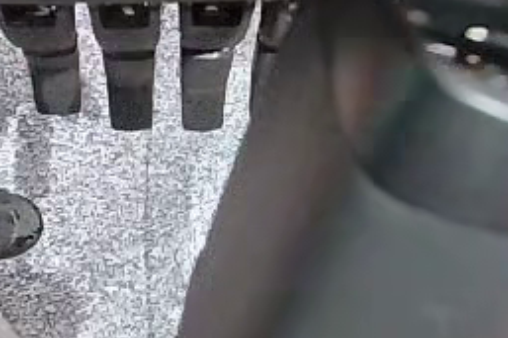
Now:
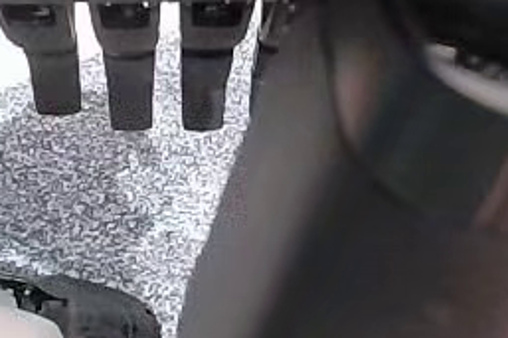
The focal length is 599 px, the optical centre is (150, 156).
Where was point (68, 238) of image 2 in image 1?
out of view
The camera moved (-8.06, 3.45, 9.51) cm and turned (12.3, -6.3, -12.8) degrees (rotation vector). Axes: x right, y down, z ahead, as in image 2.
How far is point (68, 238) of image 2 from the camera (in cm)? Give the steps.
Match in image 1: out of view, so can't triangulate
Depth by eye ≈ 50.6 cm
